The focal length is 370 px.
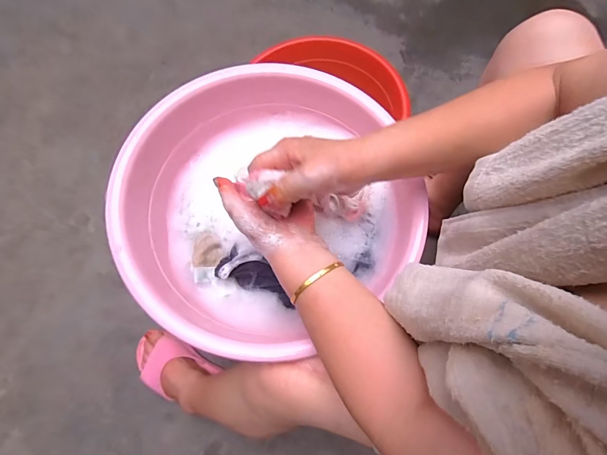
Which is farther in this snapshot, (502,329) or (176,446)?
(176,446)

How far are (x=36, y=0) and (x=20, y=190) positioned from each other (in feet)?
2.257

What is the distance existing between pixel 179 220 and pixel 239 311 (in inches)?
6.12

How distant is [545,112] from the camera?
30.8 cm

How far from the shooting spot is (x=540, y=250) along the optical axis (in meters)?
0.226

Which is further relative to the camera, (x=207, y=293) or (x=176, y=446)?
(x=176, y=446)

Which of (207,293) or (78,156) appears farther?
(78,156)

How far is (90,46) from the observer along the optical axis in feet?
3.927

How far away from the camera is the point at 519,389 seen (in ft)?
0.576

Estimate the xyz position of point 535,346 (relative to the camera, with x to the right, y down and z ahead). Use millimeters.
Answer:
(112, 57, 163)

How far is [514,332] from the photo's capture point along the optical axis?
17.6 cm

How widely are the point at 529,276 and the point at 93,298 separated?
0.902 m

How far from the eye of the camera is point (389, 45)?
1035 millimetres

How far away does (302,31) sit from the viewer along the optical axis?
1074mm

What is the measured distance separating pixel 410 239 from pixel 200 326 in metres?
0.277

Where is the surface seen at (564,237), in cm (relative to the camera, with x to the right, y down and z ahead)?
(15.9, 0.6, 20.8)

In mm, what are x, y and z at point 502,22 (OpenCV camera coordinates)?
(580, -589, 1037)

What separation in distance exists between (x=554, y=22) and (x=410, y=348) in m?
0.466

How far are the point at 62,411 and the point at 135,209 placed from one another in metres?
0.600

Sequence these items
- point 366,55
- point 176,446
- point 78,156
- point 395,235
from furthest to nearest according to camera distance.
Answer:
1. point 78,156
2. point 366,55
3. point 176,446
4. point 395,235

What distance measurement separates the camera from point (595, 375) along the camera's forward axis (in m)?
0.131

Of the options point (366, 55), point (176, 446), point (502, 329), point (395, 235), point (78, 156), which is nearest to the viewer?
point (502, 329)

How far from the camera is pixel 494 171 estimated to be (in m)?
0.302
